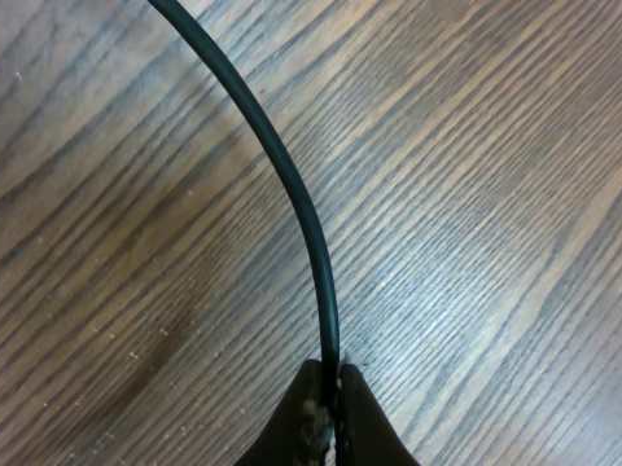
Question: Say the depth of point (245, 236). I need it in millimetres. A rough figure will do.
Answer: 145 millimetres.

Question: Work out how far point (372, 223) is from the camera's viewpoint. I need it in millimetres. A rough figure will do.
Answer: 152 millimetres.

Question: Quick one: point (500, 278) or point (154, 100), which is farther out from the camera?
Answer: Point (500, 278).

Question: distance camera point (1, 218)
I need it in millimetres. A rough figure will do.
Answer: 130 millimetres.

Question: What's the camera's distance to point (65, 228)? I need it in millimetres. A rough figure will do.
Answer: 134 millimetres.

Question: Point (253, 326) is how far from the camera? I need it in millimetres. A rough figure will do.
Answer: 152 millimetres.

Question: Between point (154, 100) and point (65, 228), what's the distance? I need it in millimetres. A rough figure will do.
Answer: 48 millimetres.

